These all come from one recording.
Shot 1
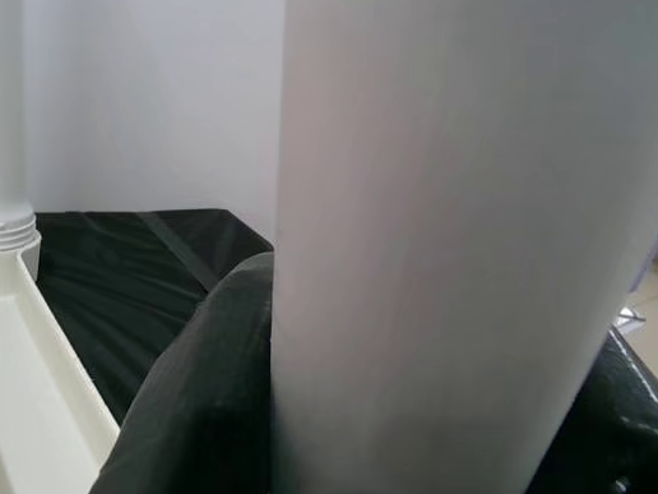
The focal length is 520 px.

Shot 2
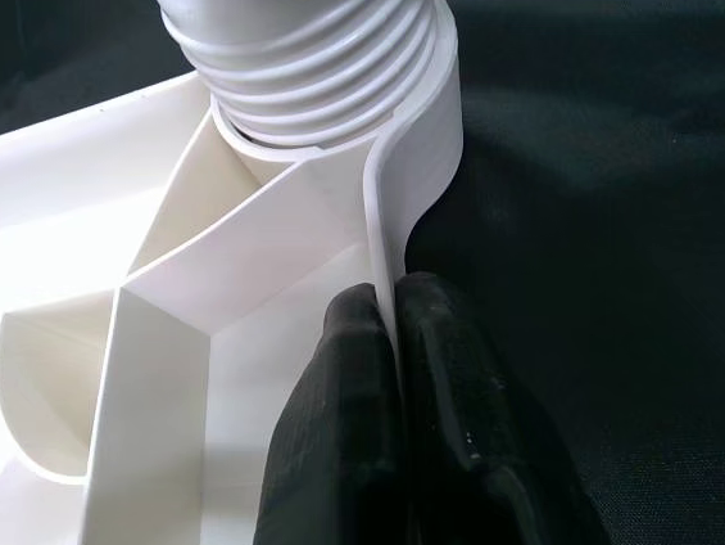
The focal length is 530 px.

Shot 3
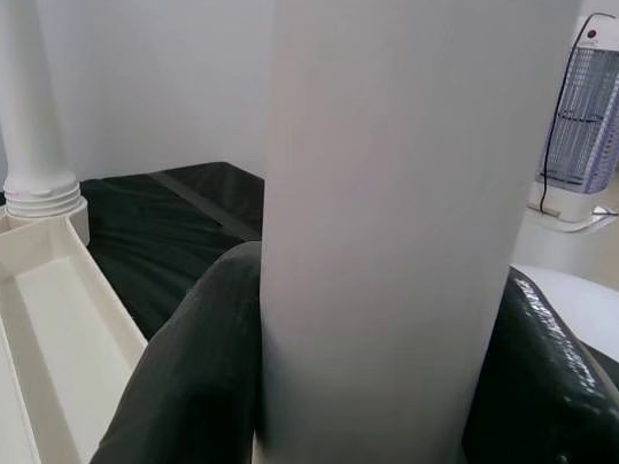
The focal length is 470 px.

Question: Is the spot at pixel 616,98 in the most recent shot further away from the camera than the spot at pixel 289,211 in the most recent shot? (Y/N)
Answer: Y.

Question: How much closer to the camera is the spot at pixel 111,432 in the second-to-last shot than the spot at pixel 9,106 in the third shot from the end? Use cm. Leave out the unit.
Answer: 28.6

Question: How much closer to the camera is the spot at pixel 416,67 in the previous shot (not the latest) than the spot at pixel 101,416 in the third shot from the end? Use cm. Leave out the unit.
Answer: 17.2

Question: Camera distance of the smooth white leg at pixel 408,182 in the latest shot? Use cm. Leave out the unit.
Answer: 5.3

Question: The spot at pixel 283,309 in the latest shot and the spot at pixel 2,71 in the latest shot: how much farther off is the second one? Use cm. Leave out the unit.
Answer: 31.8

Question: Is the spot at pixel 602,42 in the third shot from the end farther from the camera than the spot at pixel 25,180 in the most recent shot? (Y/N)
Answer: N.

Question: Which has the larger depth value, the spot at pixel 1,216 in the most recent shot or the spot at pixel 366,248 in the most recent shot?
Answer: spot at pixel 1,216 in the most recent shot

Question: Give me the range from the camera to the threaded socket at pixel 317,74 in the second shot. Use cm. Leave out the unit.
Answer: 9.3

